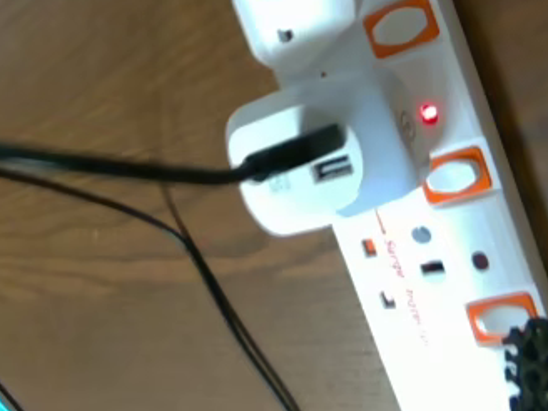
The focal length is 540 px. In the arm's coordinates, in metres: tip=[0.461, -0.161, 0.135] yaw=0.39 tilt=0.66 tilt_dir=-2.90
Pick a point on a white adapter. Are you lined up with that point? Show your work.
White adapter: at (360, 176)
Going straight down, the gripper lands at: (446, 186)
Offset right in the picture ≈ -0.017 m
Offset up in the picture ≈ 0.009 m
Picture right, in the arm's axes = (cos(yaw), sin(yaw)) = (cos(0.39), sin(0.39)) = (0.925, 0.380)
Picture up, in the arm's axes = (-sin(yaw), cos(yaw)) = (-0.380, 0.925)
Move = offset right · picture right + offset up · picture up = -0.017 · (0.925, 0.380) + 0.009 · (-0.380, 0.925) = (-0.019, 0.002) m
Target = tip + move = (0.461, -0.161) + (-0.019, 0.002) = (0.442, -0.159) m
Length of the move = √((-0.019)² + 0.002²) = 0.019 m
Lined up (within 0.02 m)? 0.019 < 0.02, so yes
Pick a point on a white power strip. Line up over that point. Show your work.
White power strip: at (441, 258)
Going straight down, the gripper lands at: (446, 186)
Offset right in the picture ≈ 0.002 m
Offset up in the picture ≈ -0.027 m
Picture right, in the arm's axes = (cos(yaw), sin(yaw)) = (cos(0.39), sin(0.39)) = (0.925, 0.380)
Picture up, in the arm's axes = (-sin(yaw), cos(yaw)) = (-0.380, 0.925)
Move = offset right · picture right + offset up · picture up = 0.002 · (0.925, 0.380) + (-0.027) · (-0.380, 0.925) = (0.012, -0.024) m
Target = tip + move = (0.461, -0.161) + (0.012, -0.024) = (0.473, -0.185) m
Length of the move = √(0.012² + (-0.024)²) = 0.027 m
Lined up before the move (within 0.02 m)? 0.027 ≥ 0.02, so no
